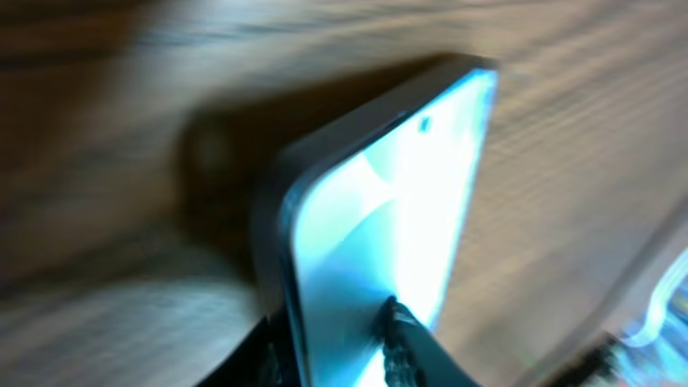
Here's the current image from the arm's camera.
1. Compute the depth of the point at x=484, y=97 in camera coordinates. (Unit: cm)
9.8 centimeters.
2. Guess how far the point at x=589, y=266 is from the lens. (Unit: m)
0.259 meters.
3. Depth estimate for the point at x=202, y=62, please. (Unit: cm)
6.1 centimeters.
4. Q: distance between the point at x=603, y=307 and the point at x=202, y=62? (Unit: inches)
18.5 inches.
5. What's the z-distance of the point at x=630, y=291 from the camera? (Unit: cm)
40.9 centimeters.
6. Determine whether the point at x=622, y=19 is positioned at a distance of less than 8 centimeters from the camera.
Nope.
